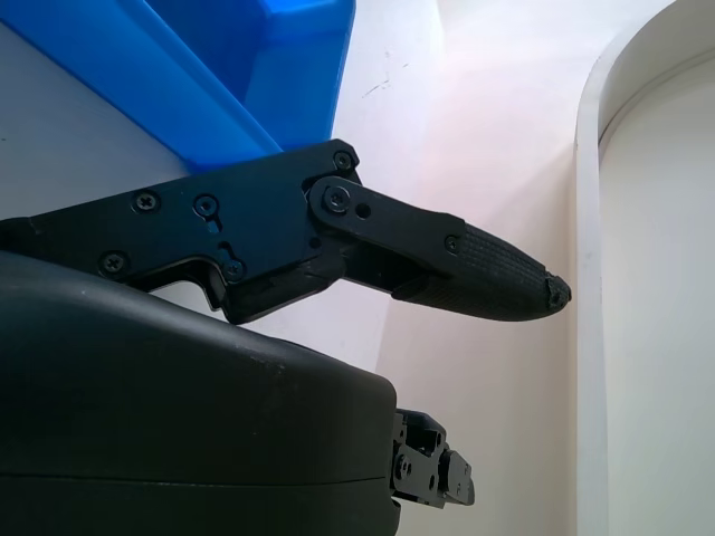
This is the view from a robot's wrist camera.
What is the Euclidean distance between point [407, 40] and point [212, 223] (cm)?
62.6
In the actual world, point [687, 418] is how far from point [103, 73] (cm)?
81.2
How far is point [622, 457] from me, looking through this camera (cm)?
65.4
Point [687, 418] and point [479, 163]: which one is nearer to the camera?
point [687, 418]
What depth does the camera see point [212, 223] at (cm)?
7.8
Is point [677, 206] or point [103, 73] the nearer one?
point [103, 73]
